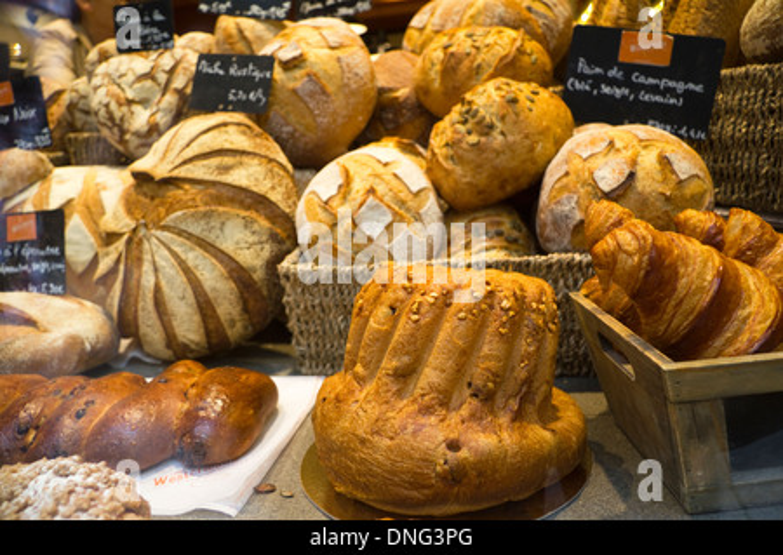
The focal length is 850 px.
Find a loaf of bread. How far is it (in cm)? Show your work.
Location: (449, 395)
Edge pixels: (334, 486), (554, 305)
Apparent span = √((554 − 334)² + (486 − 305)²) = 285 px
Actual span ≈ 24.8 cm
Distance from the camera = focal length × actual span ÷ apparent span = 850 × 24.8 ÷ 285 = 74.0 cm
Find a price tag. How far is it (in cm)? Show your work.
Location: (644, 79)
Edge pixels: (566, 70), (716, 87)
Apparent span = √((716 − 566)² + (87 − 70)²) = 151 px
Actual span ≈ 19.2 cm
Distance from the camera = focal length × actual span ÷ apparent span = 850 × 19.2 ÷ 151 = 108.1 cm
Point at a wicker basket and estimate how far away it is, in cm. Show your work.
Location: (341, 286)
Edge pixels: (286, 314), (568, 303)
Apparent span = √((568 − 286)² + (314 − 303)²) = 282 px
Actual span ≈ 33.5 cm
Distance from the camera = focal length × actual span ÷ apparent span = 850 × 33.5 ÷ 282 = 101.0 cm
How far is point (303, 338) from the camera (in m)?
1.034
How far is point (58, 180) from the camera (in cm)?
117.6
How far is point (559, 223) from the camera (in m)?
0.977
